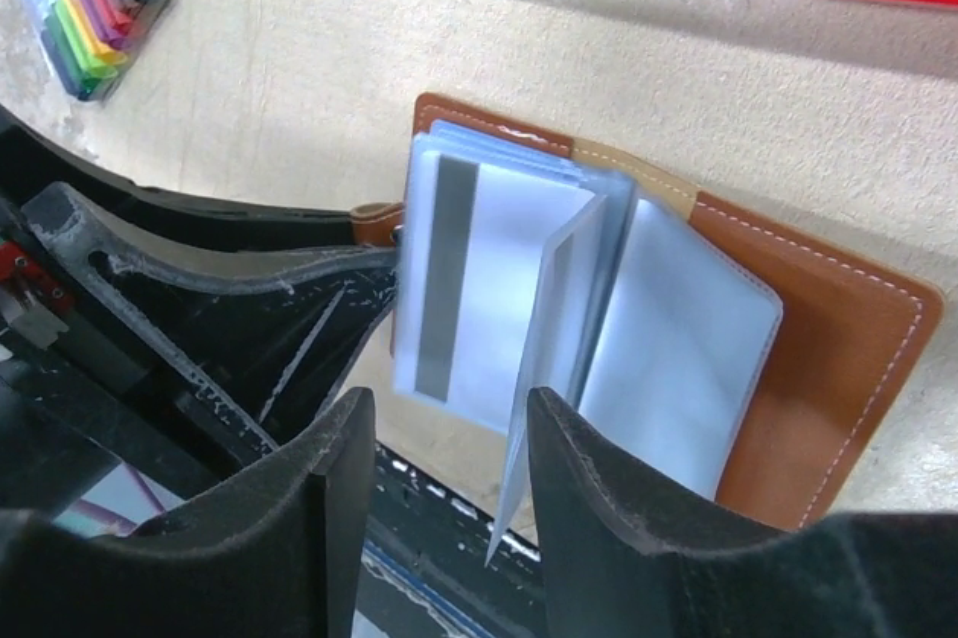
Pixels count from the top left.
gripper to the brown leather bifold card holder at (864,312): go left or go right? Answer in a sentence. With respect to the fingers, the brown leather bifold card holder is located on the right.
Would moving the gripper 40 mm in its pointing direction leave it still before the brown leather bifold card holder? No.
